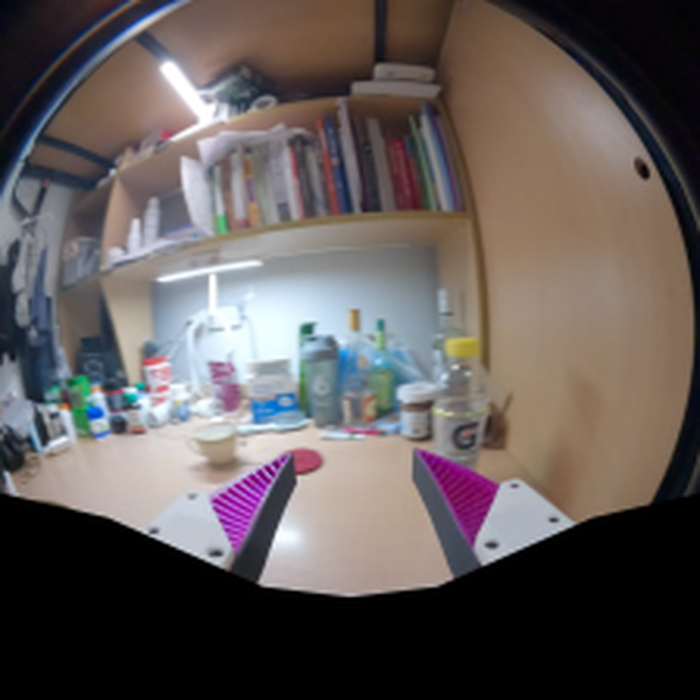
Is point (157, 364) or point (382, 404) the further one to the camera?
point (157, 364)

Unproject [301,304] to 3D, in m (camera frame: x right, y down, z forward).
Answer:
(-0.172, -0.150, 0.920)

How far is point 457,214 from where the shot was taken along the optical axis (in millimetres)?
499

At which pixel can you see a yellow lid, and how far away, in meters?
(464,348), 0.321 meters

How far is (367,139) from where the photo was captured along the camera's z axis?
0.497 meters

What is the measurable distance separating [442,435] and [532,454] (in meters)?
0.209

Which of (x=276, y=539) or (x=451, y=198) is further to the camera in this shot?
(x=451, y=198)

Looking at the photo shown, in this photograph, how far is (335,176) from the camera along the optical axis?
20.22 inches

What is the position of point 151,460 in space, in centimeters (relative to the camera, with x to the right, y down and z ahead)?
(-43.7, 24.6, 43.3)

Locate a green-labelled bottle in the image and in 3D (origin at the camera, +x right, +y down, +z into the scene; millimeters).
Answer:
(382, 379), at (77, 78, 677)

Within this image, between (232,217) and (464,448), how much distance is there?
2.108 ft

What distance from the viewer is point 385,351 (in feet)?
2.247

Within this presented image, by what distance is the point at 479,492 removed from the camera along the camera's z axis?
91 millimetres

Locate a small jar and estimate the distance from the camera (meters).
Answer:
(414, 410), 0.548 meters

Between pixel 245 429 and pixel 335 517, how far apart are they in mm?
376

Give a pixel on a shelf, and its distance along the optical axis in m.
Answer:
(267, 245), 0.619 m

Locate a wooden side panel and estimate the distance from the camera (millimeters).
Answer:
(564,251), 261 millimeters

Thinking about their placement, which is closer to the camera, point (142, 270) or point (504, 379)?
point (504, 379)

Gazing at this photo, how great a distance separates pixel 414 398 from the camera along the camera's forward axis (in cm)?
54.7

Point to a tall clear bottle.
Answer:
(445, 332)

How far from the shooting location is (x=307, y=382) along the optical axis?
0.654 metres

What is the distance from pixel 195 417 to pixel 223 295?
17.81 inches

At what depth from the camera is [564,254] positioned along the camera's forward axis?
0.863 feet
